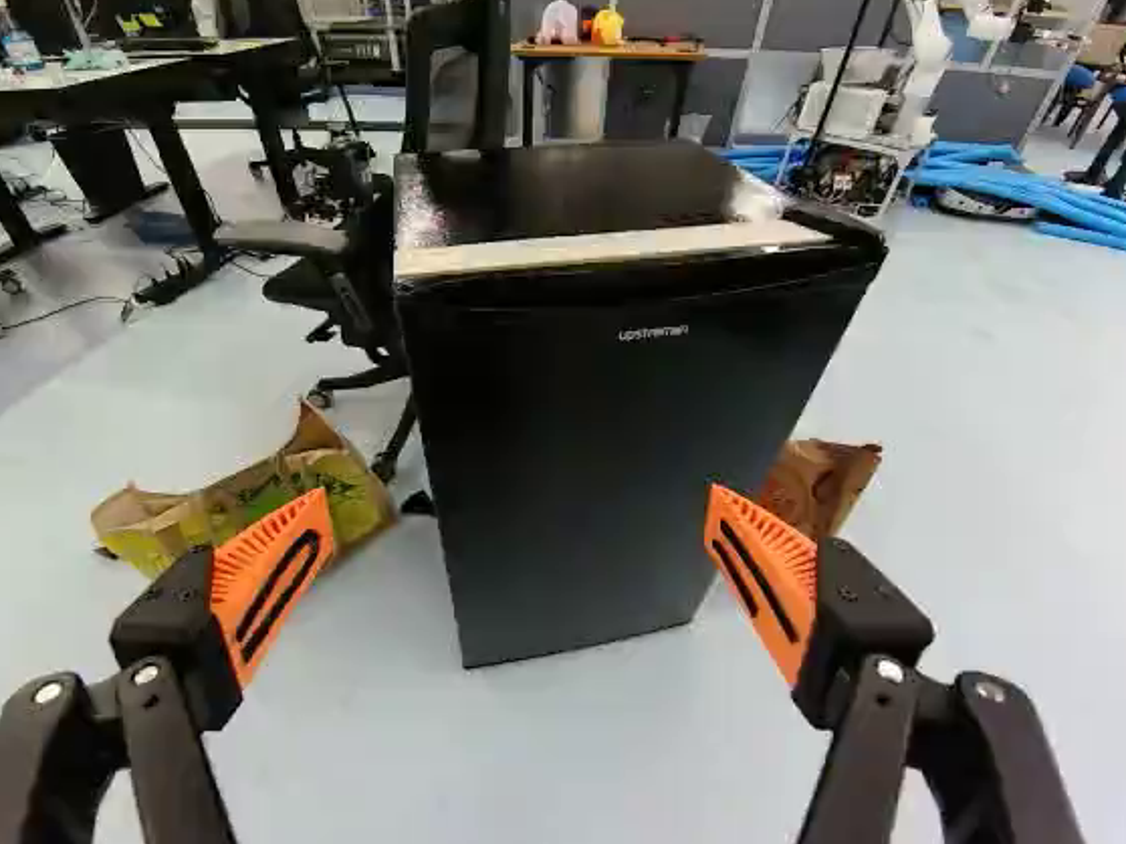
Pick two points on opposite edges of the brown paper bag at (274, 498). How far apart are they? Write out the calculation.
True size ~ 45.7 cm
Edge pixels: (136, 566), (362, 457)
Size in pixels = sqrt((362 - 136)**2 + (566 - 457)**2) = 251 px
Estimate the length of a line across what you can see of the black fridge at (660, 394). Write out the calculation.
True size ~ 44.8 cm
Edge pixels: (418, 412), (816, 383)
Size in pixels = sqrt((816 - 418)**2 + (412 - 383)**2) = 399 px
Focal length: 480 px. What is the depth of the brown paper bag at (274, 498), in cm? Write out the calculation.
Distance = focal length * true size / size in pixels = 480 * 45.7 / 251 = 87.4 cm
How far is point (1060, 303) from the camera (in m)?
1.90
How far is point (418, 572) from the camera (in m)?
1.06
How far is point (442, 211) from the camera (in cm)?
51.9
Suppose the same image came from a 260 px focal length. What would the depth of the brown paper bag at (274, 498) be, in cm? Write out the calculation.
Distance = focal length * true size / size in pixels = 260 * 45.7 / 251 = 47.3 cm
